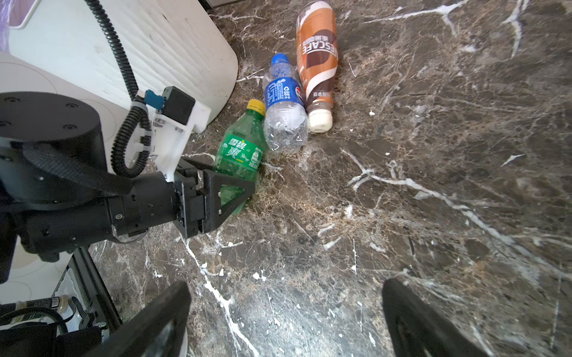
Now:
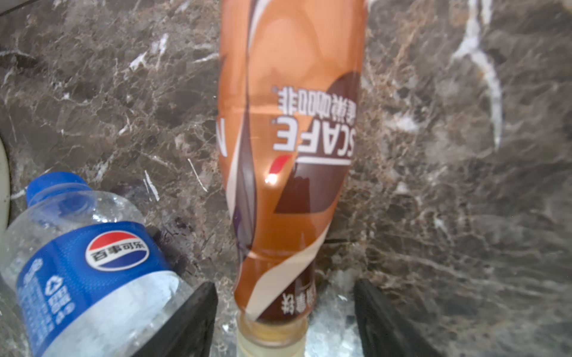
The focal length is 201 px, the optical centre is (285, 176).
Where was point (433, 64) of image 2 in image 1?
[491, 26]
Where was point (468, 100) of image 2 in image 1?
[504, 40]
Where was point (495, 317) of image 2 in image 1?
[489, 120]
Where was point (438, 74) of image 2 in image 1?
[492, 29]
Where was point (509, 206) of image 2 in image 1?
[510, 80]
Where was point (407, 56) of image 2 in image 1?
[479, 22]
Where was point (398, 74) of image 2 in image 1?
[472, 29]
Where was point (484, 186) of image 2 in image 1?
[500, 72]
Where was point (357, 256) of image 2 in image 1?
[429, 100]
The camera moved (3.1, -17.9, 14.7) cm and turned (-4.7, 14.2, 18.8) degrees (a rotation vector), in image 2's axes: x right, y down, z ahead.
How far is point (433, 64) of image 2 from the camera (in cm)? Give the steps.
Match in image 1: (491, 26)
Lens distortion: small, but non-square pixels can throw off triangulation
Depth by eye: about 9.9 cm
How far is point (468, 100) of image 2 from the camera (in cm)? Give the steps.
Match in image 1: (504, 40)
Lens distortion: small, but non-square pixels can throw off triangulation
Depth by eye: about 9.3 cm
